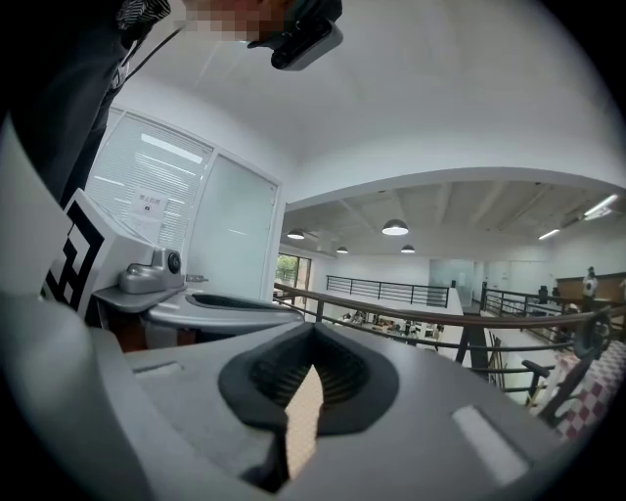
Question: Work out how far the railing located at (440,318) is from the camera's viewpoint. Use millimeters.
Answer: Around 869 millimeters

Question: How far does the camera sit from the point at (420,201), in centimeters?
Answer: Around 437.9 centimeters

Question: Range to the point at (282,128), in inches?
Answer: Around 80.1 inches

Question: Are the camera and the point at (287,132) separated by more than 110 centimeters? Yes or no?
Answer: Yes

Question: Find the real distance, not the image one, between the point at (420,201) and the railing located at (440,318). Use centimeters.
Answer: Around 494.2 centimeters

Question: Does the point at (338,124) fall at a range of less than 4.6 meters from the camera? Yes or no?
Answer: Yes

